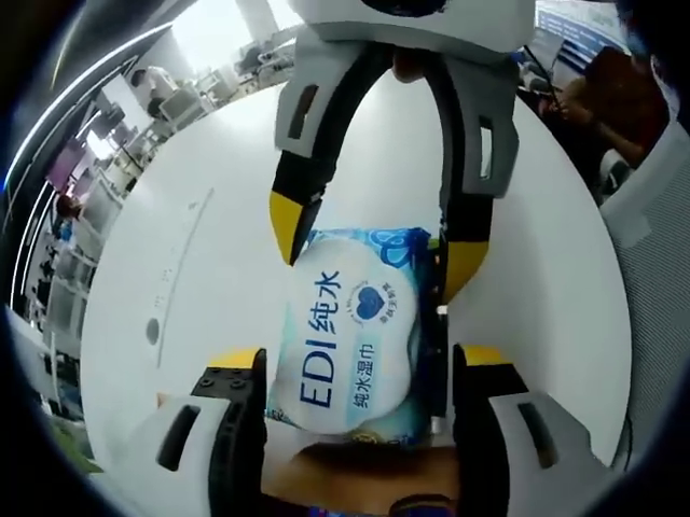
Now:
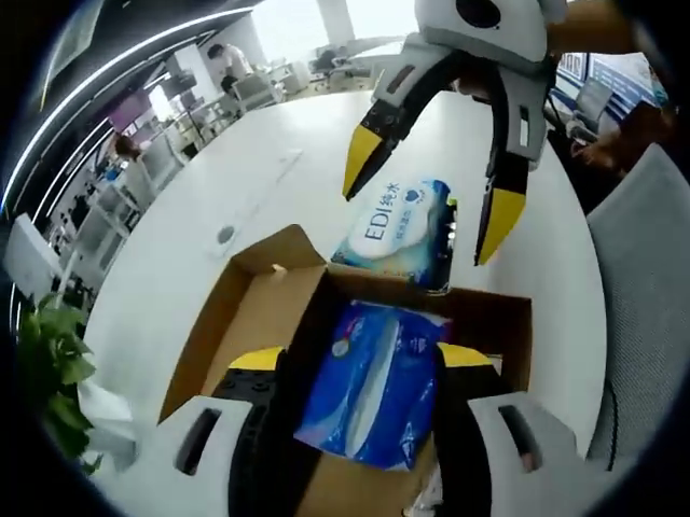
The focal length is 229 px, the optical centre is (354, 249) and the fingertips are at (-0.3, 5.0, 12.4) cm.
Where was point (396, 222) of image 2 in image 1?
[349, 370]
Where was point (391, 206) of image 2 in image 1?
[333, 332]
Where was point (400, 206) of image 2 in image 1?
[350, 331]
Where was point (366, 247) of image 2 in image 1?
[307, 421]
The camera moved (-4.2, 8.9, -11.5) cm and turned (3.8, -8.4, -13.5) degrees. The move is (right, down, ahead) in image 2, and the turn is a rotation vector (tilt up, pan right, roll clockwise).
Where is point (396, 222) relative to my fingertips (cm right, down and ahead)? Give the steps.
Match in image 1: (349, 370)
Lens distortion: small
Corrected for the turn = (349, 370) rotated by (-3.8, 8.4, 13.5) degrees = (352, 389)
Parallax in y = 389 − 222 = 167 px
Pixels from centre = 389 − 249 = 140 px
Depth = (focal length × move down − pixels from centre × move ahead) ÷ parallax = (229 × 8.9 − 140 × (-11.5)) ÷ 167 = (2038.1 − (-1610)) ÷ 167 = 3648.1 ÷ 167 = 21.8 cm
Right of the camera = (x − centre x) × depth ÷ focal length = (396 − 354) × 21.8 ÷ 229 = 4.0 cm
Down from the camera = (y − centre y) × depth ÷ focal length = (222 − 249) × 21.8 ÷ 229 = -2.6 cm
Offset = (right, down, depth) − fingertips = (4.0, -2.6, 21.8) − (-0.3, 5.0, 12.4) = (4.3, -7.6, 9.4) cm
Would the fingertips close on that exact spot? no
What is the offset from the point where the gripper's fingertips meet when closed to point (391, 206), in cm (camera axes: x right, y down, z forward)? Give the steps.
Match in image 1: (333, 332)
Lens distortion: small
Corrected for the turn = (333, 332) rotated by (-3.8, 8.4, 13.5) degrees = (345, 345)
Parallax in y = 345 − 206 = 139 px
Pixels from centre = 345 − 249 = 96 px
Depth = (focal length × move down − pixels from centre × move ahead) ÷ parallax = (229 × 8.9 − 96 × (-11.5)) ÷ 139 = (2038.1 − (-1104)) ÷ 139 = 3142.1 ÷ 139 = 22.6 cm
Right of the camera = (x − centre x) × depth ÷ focal length = (391 − 354) × 22.6 ÷ 229 = 3.7 cm
Down from the camera = (y − centre y) × depth ÷ focal length = (206 − 249) × 22.6 ÷ 229 = -4.2 cm
Offset = (right, down, depth) − fingertips = (3.7, -4.2, 22.6) − (-0.3, 5.0, 12.4) = (4.0, -9.2, 10.2) cm
Would the fingertips close on that exact spot? no
